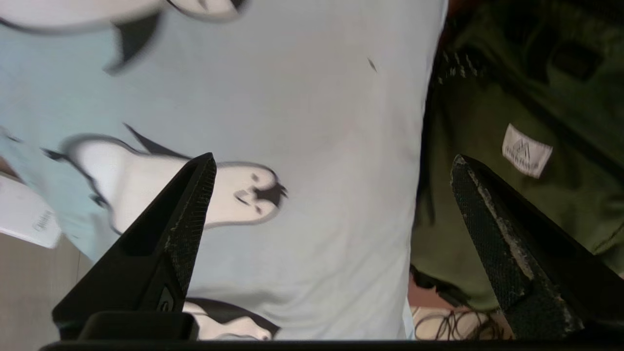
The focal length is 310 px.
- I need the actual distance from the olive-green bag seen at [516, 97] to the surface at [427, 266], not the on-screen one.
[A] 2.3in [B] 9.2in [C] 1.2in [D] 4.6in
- B
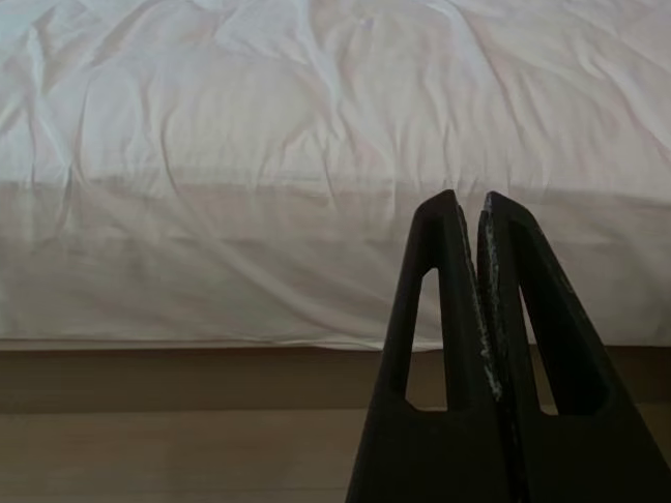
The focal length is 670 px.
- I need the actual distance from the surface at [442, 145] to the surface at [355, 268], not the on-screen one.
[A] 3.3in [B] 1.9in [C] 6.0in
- C
